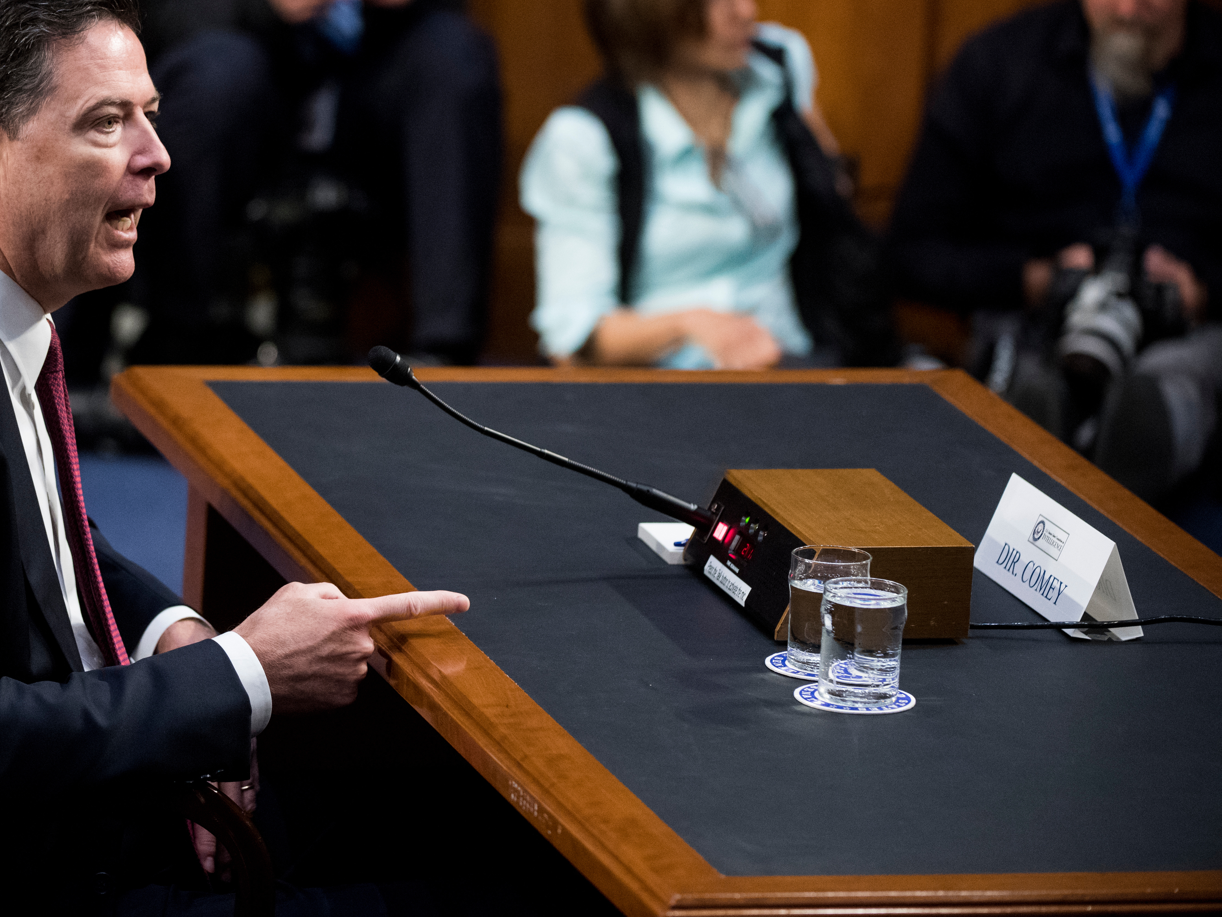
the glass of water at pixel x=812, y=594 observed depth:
1.89 m
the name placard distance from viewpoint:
2.01 m
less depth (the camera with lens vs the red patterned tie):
the red patterned tie
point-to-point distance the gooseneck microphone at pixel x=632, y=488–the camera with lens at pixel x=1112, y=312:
1.76 m
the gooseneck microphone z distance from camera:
2.10 m
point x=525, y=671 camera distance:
1.85 m
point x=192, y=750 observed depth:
1.86 m
